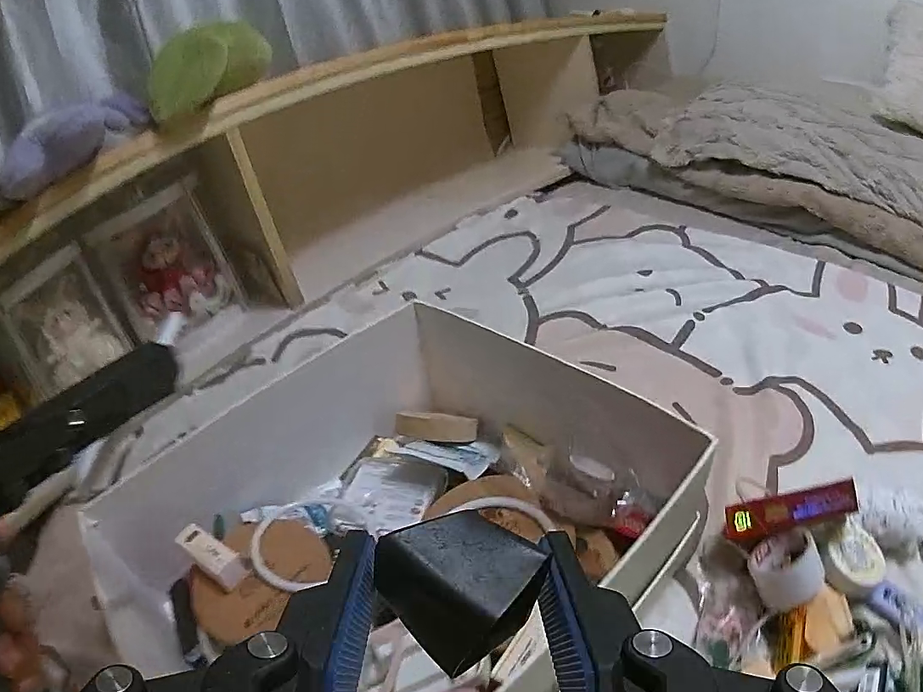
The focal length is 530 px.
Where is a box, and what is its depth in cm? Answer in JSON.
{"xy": [563, 380], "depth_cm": 33.5}
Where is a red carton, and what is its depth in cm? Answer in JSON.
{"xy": [788, 508], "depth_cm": 26.9}
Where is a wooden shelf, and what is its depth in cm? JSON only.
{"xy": [368, 75], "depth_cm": 56.6}
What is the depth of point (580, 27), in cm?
75.7
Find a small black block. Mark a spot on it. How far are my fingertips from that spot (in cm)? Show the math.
Where the fingertips would meet: at (462, 556), depth ≈ 12.9 cm
Small black block: at (453, 567), depth ≈ 11.8 cm
Ahead = object depth - fingertip depth = 11.8 - 12.9 = -1.1 cm
Right of the fingertips ≈ -0.2 cm
Down from the fingertips ≈ -0.1 cm
Total distance = √(ahead² + right² + down²) = √((-1.1)² + (-0.2)² + (-0.1)²) = 1.1 cm
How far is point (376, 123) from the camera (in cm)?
85.8
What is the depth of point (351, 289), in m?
0.655
